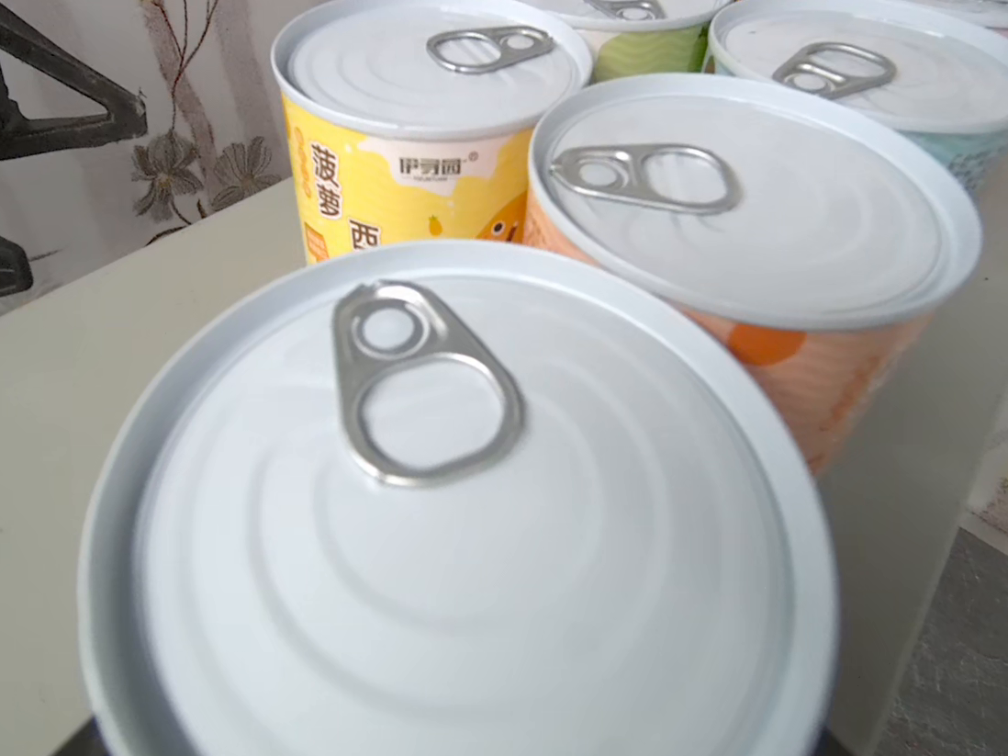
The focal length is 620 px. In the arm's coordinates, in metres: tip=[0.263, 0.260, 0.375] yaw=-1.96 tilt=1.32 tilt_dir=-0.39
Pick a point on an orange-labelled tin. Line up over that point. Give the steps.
Orange-labelled tin: pixel (728, 192)
Going straight down, the gripper lands at: (441, 685)
Gap right in the picture ≈ 0.051 m
Gap up in the picture ≈ 0.060 m
Picture right, in the arm's axes = (cos(yaw), sin(yaw)) = (cos(-1.96), sin(-1.96)) = (-0.379, -0.925)
Picture up, in the arm's axes = (-sin(yaw), cos(yaw)) = (0.925, -0.379)
Move = gap right × picture right + gap up × picture up = 0.051 × (-0.379, -0.925) + 0.060 × (0.925, -0.379) = (0.036, -0.070) m
Target = tip + move = (0.263, 0.260) + (0.036, -0.070) = (0.299, 0.190) m
Distance to move = √(0.036² + (-0.070)²) = 0.079 m
Lined up to begin with (within 0.02 m)? 0.079 ≥ 0.02, so no
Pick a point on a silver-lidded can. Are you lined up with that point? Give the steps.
Silver-lidded can: pixel (458, 582)
Going straight down, the gripper lands at: (441, 685)
Gap right in the picture ≈ 0.002 m
Gap up in the picture ≈ -0.008 m, after correcting for the viewing angle (in raw pixels, the point is above the landing spot)
Picture right, in the arm's axes = (cos(yaw), sin(yaw)) = (cos(-1.96), sin(-1.96)) = (-0.379, -0.925)
Picture up, in the arm's axes = (-sin(yaw), cos(yaw)) = (0.925, -0.379)
Move = gap right × picture right + gap up × picture up = 0.002 × (-0.379, -0.925) + (-0.008) × (0.925, -0.379) = (-0.008, 0.001) m
Target = tip + move = (0.263, 0.260) + (-0.008, 0.001) = (0.255, 0.261) m
Distance to move = √((-0.008)² + 0.001²) = 0.008 m
Lined up (within 0.02 m)? 0.008 < 0.02, so yes
